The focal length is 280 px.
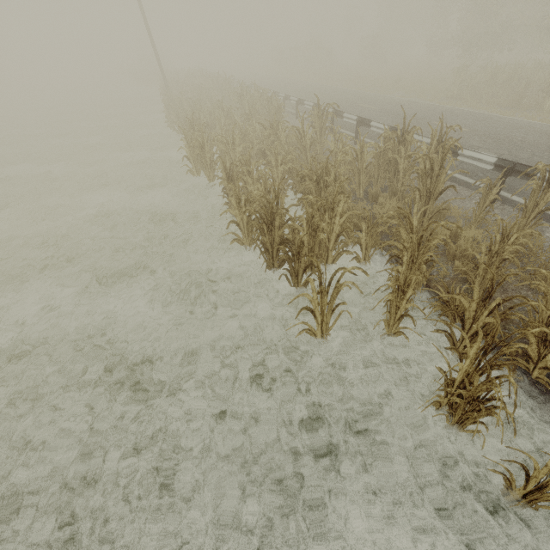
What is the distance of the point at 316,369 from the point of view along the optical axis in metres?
4.33

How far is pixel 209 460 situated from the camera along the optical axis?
3.52 m

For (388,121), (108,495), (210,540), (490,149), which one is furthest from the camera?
(388,121)

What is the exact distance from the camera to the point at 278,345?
187 inches

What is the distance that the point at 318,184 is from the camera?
6.37 metres

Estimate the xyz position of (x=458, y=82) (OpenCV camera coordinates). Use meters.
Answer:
(11.22, -11.74, 16.81)

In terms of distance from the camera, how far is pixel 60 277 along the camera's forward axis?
22.1 feet

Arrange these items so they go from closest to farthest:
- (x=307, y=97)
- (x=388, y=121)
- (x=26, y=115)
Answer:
(x=388, y=121)
(x=307, y=97)
(x=26, y=115)

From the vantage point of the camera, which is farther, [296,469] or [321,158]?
[321,158]

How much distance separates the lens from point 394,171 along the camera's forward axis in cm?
713

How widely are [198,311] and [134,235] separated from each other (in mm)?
4049

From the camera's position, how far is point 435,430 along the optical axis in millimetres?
3555

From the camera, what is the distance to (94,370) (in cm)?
466

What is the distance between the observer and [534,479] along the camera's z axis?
8.46 feet

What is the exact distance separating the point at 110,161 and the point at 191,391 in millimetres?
13889

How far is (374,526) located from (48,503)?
150 inches

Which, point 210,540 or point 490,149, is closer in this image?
point 210,540

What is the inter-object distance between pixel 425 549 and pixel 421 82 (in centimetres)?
2922

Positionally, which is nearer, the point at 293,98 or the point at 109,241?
the point at 109,241
